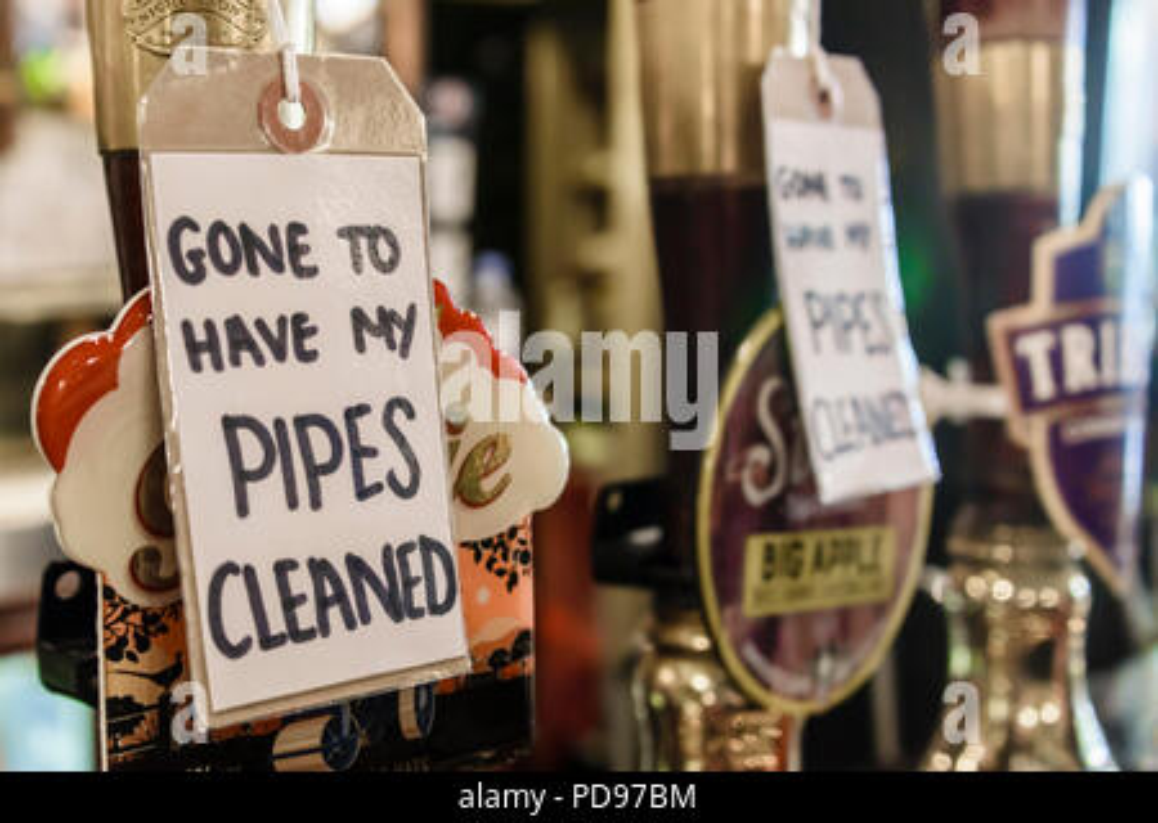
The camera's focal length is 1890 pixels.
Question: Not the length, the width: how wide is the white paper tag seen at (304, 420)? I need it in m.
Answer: Best guess: 0.05 metres.

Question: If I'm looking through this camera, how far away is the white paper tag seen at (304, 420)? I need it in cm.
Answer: About 35 centimetres from the camera.

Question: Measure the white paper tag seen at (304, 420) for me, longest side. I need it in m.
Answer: Roughly 0.10 metres.

